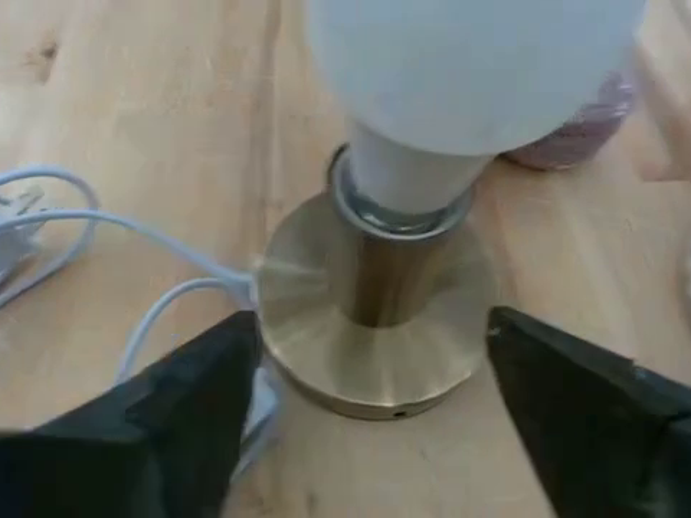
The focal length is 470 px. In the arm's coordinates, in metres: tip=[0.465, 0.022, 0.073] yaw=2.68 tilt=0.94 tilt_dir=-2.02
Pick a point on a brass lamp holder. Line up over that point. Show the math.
Brass lamp holder: pixel (379, 289)
Where the gripper would land: (366, 402)
Offset right in the image: about 0.003 m
Offset up in the image: about 0.024 m
Image right, in the arm's axes = (cos(yaw), sin(yaw)) = (cos(2.68), sin(2.68)) = (-0.895, 0.445)
Image up, in the arm's axes = (-sin(yaw), cos(yaw)) = (-0.445, -0.895)
Move = offset right * image right + offset up * image up = 0.003 * (-0.895, 0.445) + 0.024 * (-0.445, -0.895) = (-0.013, -0.020) m
Goal = tip + move = (0.465, 0.022) + (-0.013, -0.020) = (0.452, 0.002) m
Distance to move = sqrt((-0.013)^2 + (-0.020)^2) = 0.024 m
Lined up before moving (within 0.02 m)? 0.024 >= 0.02, so no
